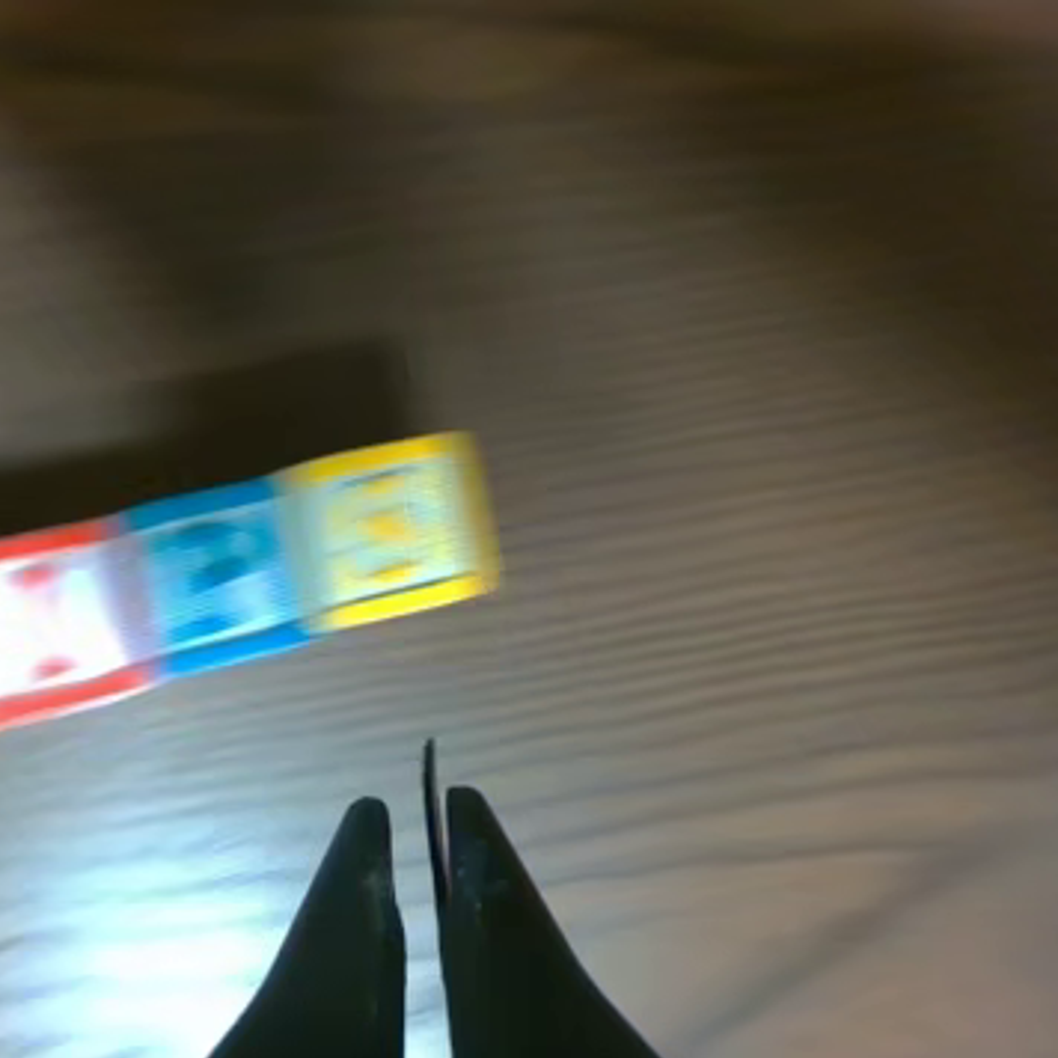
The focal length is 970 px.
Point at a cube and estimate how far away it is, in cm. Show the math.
Position in the image: (215, 548)
Edges: (199, 495), (238, 660)
Size in the image = sqrt((238 - 199)^2 + (660 - 495)^2) = 170 px
Real size: about 2.9 cm
Distance = focal length * real size / size in the image = 970 * 2.9 / 170 = 16.5 cm
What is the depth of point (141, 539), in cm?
16.4
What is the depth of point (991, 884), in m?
0.227
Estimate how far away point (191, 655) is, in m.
0.166
